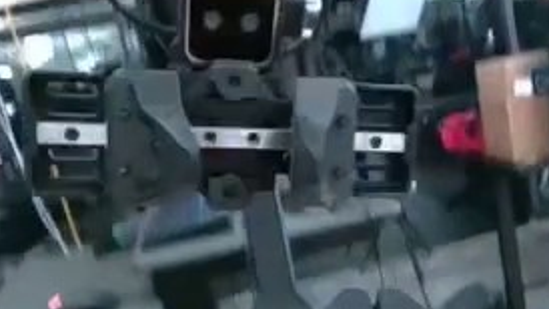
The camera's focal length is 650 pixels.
[request] i need the depth for the surface at x=471, y=253
[reply] 3.65 meters
[request] i need the depth for the surface at x=545, y=159
[reply] 2.40 meters
[request] i need the depth for the surface at x=453, y=233
[reply] 3.80 meters
[request] i need the depth for the surface at x=27, y=121
[reply] 0.29 meters
